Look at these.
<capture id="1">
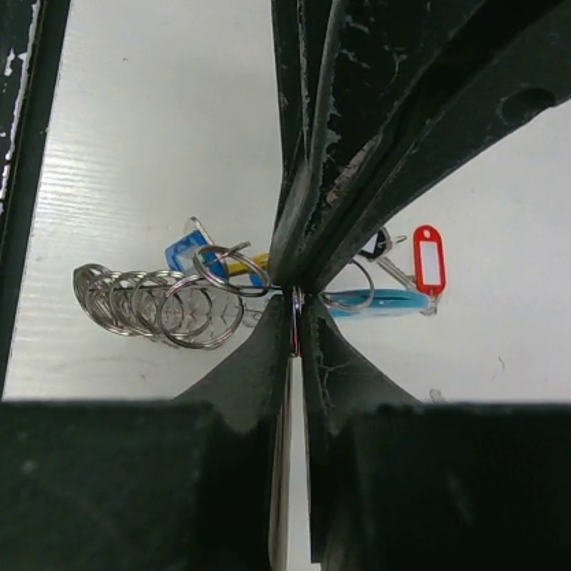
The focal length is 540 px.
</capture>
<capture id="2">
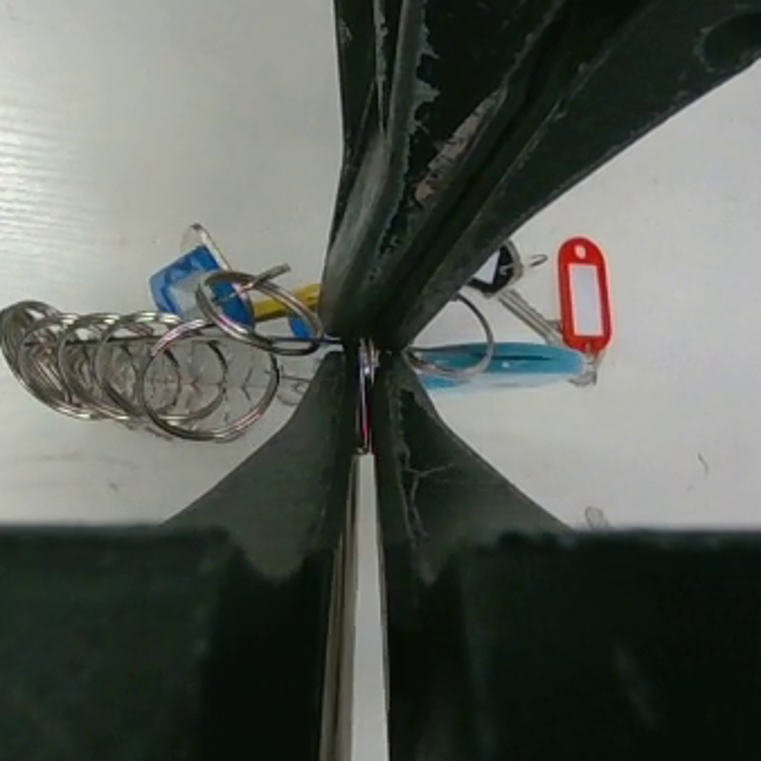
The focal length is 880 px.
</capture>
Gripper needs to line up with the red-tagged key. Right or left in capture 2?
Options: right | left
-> right
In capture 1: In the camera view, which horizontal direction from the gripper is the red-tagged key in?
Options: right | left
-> right
